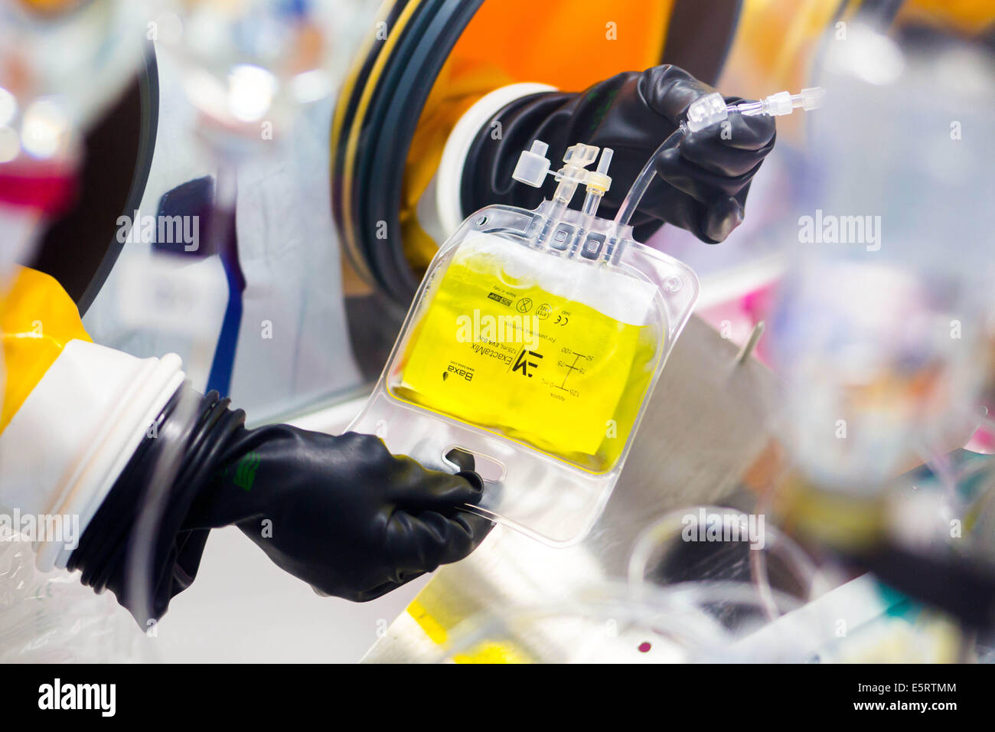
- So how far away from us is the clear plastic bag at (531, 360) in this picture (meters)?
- 0.513 m
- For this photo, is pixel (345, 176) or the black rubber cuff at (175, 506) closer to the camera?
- The black rubber cuff at (175, 506)
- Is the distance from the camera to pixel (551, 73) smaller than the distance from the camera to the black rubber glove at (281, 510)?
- No
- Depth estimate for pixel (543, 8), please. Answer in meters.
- 0.611 m
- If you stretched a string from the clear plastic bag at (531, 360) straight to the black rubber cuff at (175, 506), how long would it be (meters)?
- 0.218 m
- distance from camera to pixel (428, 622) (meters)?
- 0.592 m
